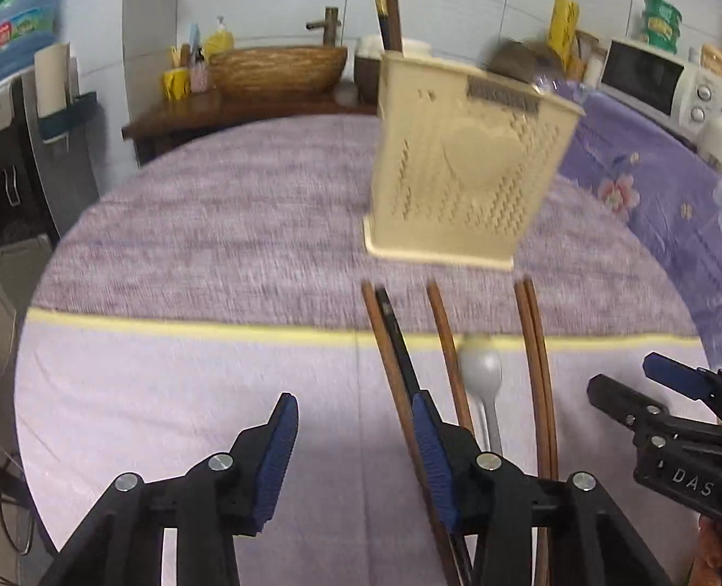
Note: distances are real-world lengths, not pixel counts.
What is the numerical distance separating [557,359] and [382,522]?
0.543ft

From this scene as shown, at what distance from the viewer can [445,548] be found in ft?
0.380

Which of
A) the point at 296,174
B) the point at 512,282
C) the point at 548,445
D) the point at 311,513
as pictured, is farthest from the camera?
the point at 296,174

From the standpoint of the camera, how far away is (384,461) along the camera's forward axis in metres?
0.148

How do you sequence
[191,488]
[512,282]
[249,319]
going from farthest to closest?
[512,282], [249,319], [191,488]

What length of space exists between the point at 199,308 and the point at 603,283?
37.7 centimetres

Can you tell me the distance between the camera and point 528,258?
0.963 ft

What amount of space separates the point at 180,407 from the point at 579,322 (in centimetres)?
30.0

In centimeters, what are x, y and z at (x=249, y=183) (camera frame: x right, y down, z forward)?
(-12.2, -12.3, 33.9)

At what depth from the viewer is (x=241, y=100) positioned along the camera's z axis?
27.52 inches

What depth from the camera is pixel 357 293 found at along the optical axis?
23.2 centimetres

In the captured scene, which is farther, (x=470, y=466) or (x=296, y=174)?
(x=296, y=174)

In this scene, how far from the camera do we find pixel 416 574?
0.106 meters

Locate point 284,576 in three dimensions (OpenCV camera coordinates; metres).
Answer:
(-0.033, 0.122, 0.101)

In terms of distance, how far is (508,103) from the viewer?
0.170 metres

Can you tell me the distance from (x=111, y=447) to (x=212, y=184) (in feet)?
0.966

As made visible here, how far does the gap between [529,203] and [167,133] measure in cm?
81.4

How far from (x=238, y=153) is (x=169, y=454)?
1.285ft

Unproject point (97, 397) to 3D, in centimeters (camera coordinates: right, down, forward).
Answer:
(-16.1, 6.0, 14.6)

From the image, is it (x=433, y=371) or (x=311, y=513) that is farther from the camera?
(x=433, y=371)

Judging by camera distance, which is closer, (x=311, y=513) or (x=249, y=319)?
(x=311, y=513)

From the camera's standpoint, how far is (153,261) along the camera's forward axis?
0.774 ft

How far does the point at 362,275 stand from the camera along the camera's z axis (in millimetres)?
245
